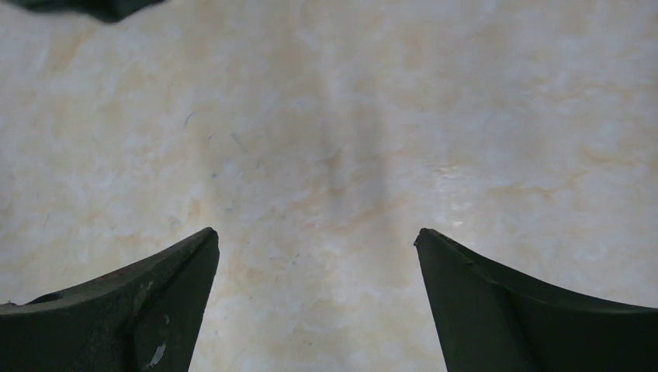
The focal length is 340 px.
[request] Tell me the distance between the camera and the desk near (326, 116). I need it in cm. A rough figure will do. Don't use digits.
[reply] Twenty-nine centimetres
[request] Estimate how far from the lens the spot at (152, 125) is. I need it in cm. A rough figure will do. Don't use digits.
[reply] Thirty-two centimetres
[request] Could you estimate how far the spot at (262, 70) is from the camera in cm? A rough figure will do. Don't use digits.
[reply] Thirty centimetres
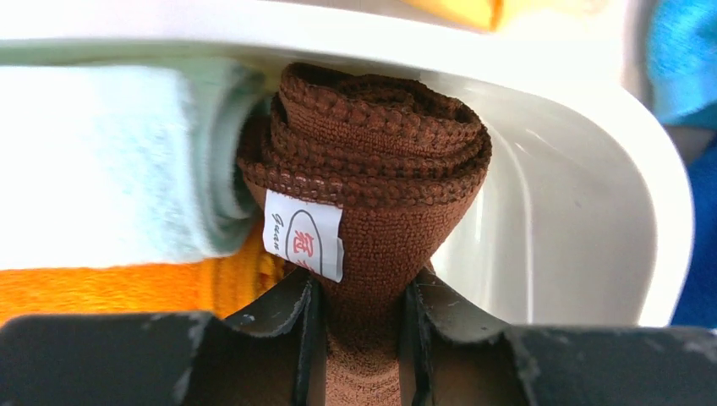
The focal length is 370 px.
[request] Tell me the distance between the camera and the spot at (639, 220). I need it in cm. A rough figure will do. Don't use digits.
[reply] Nine centimetres
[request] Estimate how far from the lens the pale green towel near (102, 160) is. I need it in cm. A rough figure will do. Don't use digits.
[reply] Nine centimetres
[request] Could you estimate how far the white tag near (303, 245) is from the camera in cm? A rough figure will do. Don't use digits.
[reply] Nine centimetres
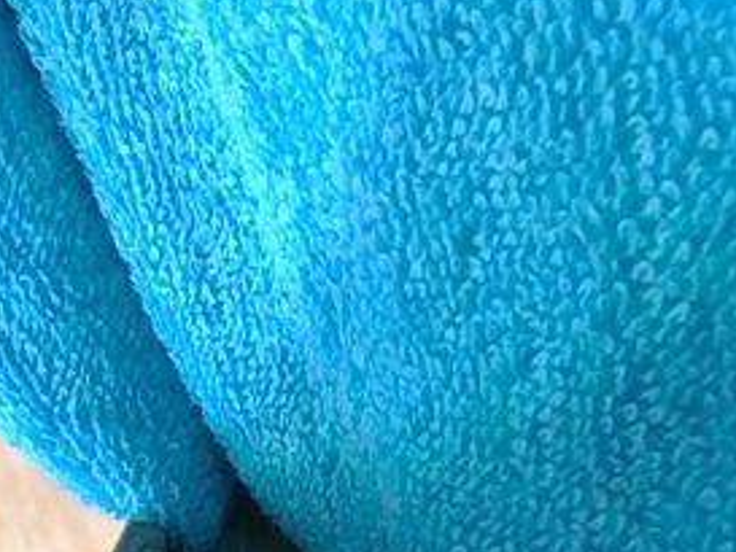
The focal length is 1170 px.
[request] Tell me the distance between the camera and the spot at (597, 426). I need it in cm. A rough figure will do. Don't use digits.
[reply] Eight centimetres
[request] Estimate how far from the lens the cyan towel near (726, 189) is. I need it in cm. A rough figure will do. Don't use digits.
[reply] Seven centimetres
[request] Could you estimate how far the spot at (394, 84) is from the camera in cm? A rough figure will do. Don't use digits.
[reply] Nine centimetres
